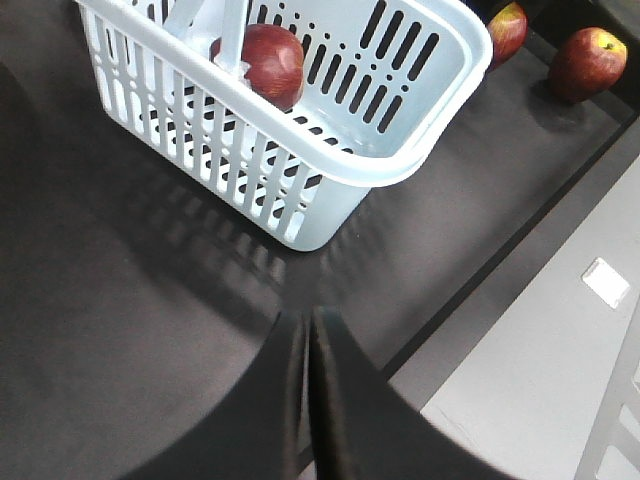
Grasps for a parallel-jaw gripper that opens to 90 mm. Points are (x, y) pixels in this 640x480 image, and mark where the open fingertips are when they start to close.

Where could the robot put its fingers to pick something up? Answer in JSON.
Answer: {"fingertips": [[565, 54], [623, 75]]}

